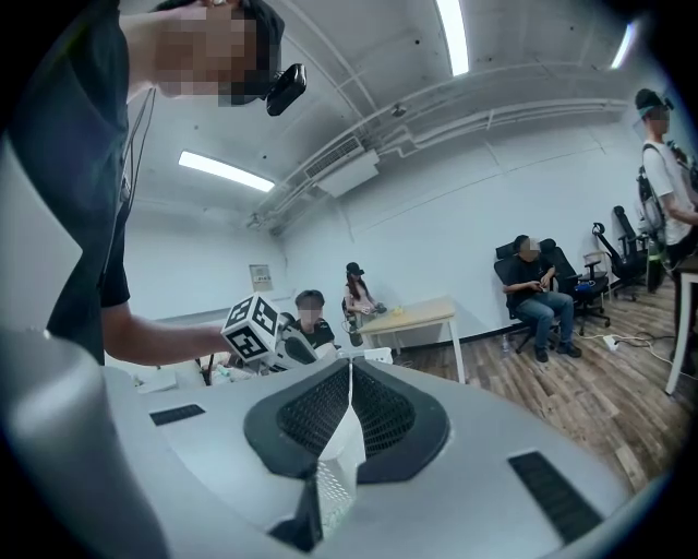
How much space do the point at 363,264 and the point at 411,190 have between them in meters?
1.414

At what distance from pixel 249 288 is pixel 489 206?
4.101 meters

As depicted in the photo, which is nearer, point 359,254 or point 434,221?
point 434,221

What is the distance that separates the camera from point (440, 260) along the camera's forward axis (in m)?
2.169

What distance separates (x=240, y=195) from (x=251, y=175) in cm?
112.8

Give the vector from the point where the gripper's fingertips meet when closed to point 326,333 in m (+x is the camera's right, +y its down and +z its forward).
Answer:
(-0.193, 0.420, 1.277)

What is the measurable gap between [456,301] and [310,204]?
3.100 m

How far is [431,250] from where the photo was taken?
87.56 inches

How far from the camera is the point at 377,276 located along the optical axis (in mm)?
2644

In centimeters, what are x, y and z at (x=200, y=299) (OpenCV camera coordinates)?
(-232.4, 32.5, 205.0)

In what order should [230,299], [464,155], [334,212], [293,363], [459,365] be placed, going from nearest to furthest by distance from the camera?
[293,363]
[459,365]
[464,155]
[230,299]
[334,212]

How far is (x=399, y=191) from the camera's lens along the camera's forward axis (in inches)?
93.94

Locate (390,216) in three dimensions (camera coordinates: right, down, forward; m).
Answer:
(0.649, -0.978, 2.483)

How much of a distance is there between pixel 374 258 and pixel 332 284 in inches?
37.66

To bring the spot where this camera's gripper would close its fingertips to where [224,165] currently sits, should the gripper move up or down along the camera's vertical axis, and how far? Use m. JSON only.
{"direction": "up", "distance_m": 1.299}

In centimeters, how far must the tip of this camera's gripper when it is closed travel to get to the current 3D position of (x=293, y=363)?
21.8

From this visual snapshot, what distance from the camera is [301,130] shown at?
5.868 feet

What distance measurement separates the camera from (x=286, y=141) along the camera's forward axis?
74.13 inches

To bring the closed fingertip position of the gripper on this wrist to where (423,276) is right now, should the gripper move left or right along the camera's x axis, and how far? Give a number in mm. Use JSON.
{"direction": "right", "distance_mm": 1083}

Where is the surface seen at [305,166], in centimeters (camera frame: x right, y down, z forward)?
(-67.8, -173.3, 223.3)

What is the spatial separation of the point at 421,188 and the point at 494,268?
5.003 feet

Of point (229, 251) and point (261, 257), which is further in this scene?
point (261, 257)

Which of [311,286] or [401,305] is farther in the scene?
[311,286]

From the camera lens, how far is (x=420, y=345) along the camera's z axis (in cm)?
232.1

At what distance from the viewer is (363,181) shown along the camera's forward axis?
8.103 ft

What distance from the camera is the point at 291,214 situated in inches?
133.12

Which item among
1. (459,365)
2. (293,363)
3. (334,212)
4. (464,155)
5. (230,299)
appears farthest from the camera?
(334,212)
